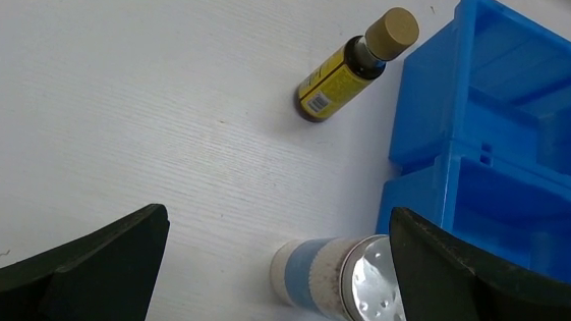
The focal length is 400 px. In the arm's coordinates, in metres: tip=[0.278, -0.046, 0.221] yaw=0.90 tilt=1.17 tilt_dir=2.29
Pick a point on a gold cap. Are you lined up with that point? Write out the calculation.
Gold cap: at (392, 34)
Where the gripper would land, going straight down: (192, 246)
Gap right in the picture ≈ 0.101 m
Gap up in the picture ≈ 0.132 m
Picture right, in the arm's axes = (cos(yaw), sin(yaw)) = (cos(0.90), sin(0.90)) = (0.622, 0.783)
Picture up, in the arm's axes = (-sin(yaw), cos(yaw)) = (-0.783, 0.622)
Move = gap right × picture right + gap up × picture up = 0.101 × (0.622, 0.783) + 0.132 × (-0.783, 0.622) = (-0.041, 0.161) m
Target = tip + move = (0.278, -0.046) + (-0.041, 0.161) = (0.237, 0.115) m
Length of the move = √((-0.041)² + 0.161²) = 0.166 m
Lined up (within 0.02 m)? 0.166 ≥ 0.02, so no
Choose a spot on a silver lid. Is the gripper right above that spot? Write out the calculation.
Silver lid: at (369, 280)
Where the gripper would land, going straight down: (192, 246)
Gap right in the picture ≈ 0.079 m
Gap up in the picture ≈ -0.025 m
Picture right, in the arm's axes = (cos(yaw), sin(yaw)) = (cos(0.90), sin(0.90)) = (0.622, 0.783)
Picture up, in the arm's axes = (-sin(yaw), cos(yaw)) = (-0.783, 0.622)
Move = gap right × picture right + gap up × picture up = 0.079 × (0.622, 0.783) + (-0.025) × (-0.783, 0.622) = (0.069, 0.046) m
Target = tip + move = (0.278, -0.046) + (0.069, 0.046) = (0.347, 0.000) m
Length of the move = √(0.069² + 0.046²) = 0.083 m
Lined up (within 0.02 m)? 0.083 ≥ 0.02, so no
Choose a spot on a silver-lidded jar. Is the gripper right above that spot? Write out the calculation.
Silver-lidded jar: at (340, 278)
Where the gripper would land, going straight down: (192, 246)
Gap right in the picture ≈ 0.066 m
Gap up in the picture ≈ -0.024 m
Picture right, in the arm's axes = (cos(yaw), sin(yaw)) = (cos(0.90), sin(0.90)) = (0.622, 0.783)
Picture up, in the arm's axes = (-sin(yaw), cos(yaw)) = (-0.783, 0.622)
Move = gap right × picture right + gap up × picture up = 0.066 × (0.622, 0.783) + (-0.024) × (-0.783, 0.622) = (0.060, 0.037) m
Target = tip + move = (0.278, -0.046) + (0.060, 0.037) = (0.338, -0.009) m
Length of the move = √(0.060² + 0.037²) = 0.070 m
Lined up (within 0.02 m)? 0.070 ≥ 0.02, so no
